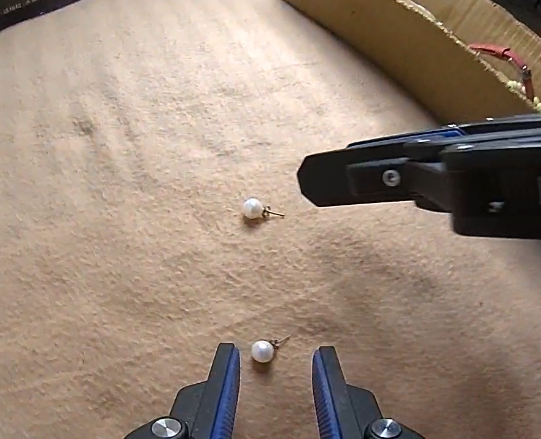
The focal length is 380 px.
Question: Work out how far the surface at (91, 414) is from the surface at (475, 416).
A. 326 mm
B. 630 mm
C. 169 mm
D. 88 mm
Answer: C

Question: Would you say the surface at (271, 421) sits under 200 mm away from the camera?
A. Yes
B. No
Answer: A

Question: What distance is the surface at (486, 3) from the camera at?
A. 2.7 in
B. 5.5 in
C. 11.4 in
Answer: C

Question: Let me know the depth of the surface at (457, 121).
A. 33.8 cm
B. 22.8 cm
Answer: B

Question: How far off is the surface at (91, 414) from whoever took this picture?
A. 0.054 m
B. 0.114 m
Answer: B

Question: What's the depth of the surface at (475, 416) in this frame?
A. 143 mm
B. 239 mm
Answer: A

